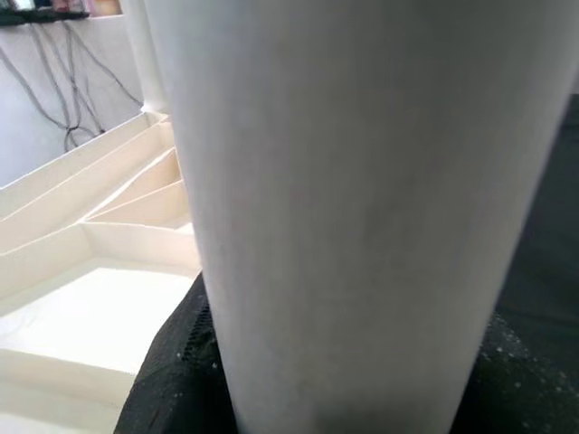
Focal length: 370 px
The point at (88, 194) is at a depth of 34.2 centimetres.
The depth of the point at (157, 341) exceeds that of the point at (354, 97) by 2.4 centimetres.
The point at (187, 311) appears at a camera distance of 6.9 centimetres.
Comparing how far the point at (35, 263) and the point at (168, 335) are from the camera, the farther is the point at (35, 263).
In the real scene, the point at (168, 335) and the point at (88, 194) are separated by 32.8 centimetres, point to point.
The point at (237, 14) lies at roughly 3.8 centimetres from the camera.
Going straight from the point at (35, 263) to the point at (187, 311) covers 24.7 centimetres.
